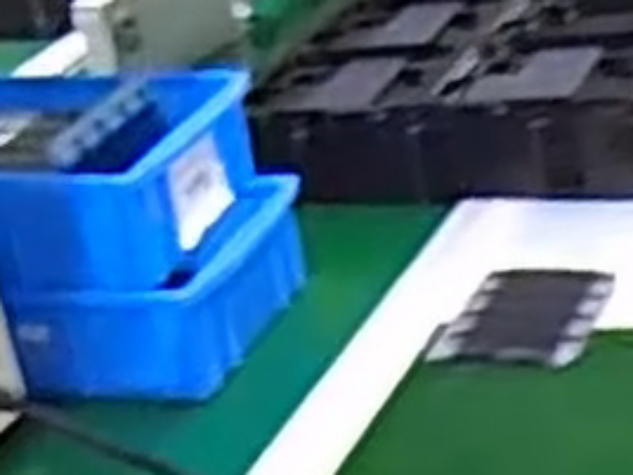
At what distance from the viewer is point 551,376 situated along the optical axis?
2.633 feet

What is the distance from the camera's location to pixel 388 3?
4.098 ft

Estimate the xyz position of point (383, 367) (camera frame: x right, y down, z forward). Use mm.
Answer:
(33, 63, 852)

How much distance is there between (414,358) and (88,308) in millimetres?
159

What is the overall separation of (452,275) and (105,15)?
435 millimetres

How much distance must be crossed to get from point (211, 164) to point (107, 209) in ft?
0.278

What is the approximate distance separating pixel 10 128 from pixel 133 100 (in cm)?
6.8

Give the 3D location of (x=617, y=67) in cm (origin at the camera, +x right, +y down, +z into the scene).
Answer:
(18.2, -10.3, 104.7)

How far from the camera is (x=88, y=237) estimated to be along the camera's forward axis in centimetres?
84.0

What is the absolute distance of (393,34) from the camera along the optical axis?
3.843ft

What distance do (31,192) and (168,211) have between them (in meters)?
0.065

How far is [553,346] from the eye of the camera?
83.4cm

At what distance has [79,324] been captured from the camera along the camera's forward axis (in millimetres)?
862

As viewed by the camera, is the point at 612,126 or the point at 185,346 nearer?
the point at 185,346

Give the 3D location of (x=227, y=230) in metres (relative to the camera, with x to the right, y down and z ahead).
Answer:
(-0.045, -0.004, 0.902)

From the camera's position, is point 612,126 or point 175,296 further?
point 612,126

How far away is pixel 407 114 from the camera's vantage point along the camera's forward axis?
3.359 feet

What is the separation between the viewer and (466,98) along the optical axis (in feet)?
3.391

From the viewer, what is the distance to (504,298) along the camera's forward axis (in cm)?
88.5

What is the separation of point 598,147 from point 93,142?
298mm
